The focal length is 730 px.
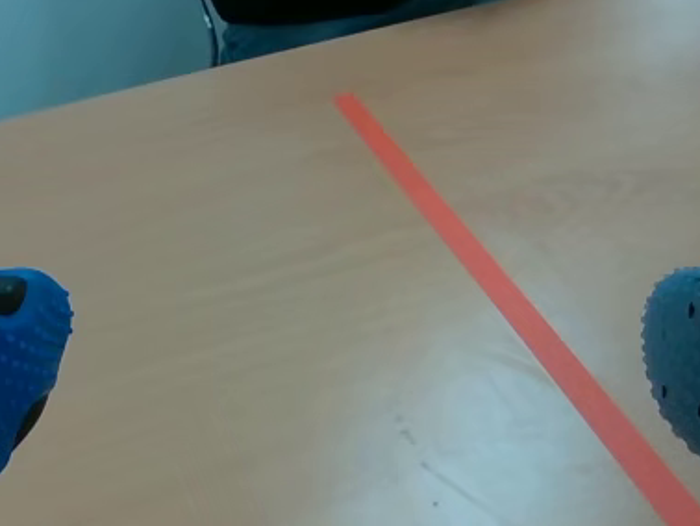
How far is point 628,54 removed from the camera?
0.656 meters

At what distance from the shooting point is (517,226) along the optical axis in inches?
19.44

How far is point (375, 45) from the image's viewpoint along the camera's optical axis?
0.685 m

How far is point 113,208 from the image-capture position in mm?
520

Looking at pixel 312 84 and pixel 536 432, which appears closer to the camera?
pixel 536 432

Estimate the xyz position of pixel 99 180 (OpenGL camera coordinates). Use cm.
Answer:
(-19.2, 6.3, -54.5)

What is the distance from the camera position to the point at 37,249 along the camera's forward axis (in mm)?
490

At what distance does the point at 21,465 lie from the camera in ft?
1.210

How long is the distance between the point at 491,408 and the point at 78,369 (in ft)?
0.769

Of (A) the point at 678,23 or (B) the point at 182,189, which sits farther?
(A) the point at 678,23

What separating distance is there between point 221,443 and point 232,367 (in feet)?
0.163

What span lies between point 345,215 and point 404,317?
0.102m

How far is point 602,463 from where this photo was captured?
36.5 cm

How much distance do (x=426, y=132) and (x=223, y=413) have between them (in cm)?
29.1

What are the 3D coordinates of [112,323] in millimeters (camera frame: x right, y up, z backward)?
(-147, -37, -440)

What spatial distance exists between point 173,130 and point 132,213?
0.347 feet

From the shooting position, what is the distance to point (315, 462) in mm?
368

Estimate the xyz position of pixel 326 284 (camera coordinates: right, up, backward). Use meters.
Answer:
(-0.015, -0.014, -0.459)

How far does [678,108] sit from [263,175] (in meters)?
0.333

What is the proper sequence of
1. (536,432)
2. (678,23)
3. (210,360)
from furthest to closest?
(678,23), (210,360), (536,432)

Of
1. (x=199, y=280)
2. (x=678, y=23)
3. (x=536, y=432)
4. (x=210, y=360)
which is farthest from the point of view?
(x=678, y=23)

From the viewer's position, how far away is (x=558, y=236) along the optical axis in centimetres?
48.5

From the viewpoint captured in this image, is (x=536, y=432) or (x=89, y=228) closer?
(x=536, y=432)
